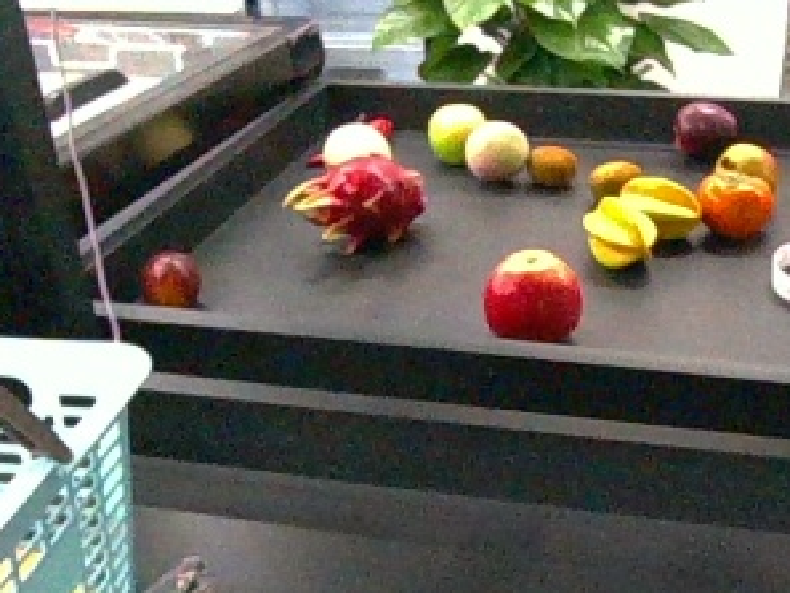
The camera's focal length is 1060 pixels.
If my eyes are on the dragon fruit near 363,200 and I'm where the camera is, should I glance left or right to spot the red apple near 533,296? -> Right.
From the camera's view, the space between the dragon fruit near 363,200 and the red apple lies on which side of the red apple, right or left? -> Left.
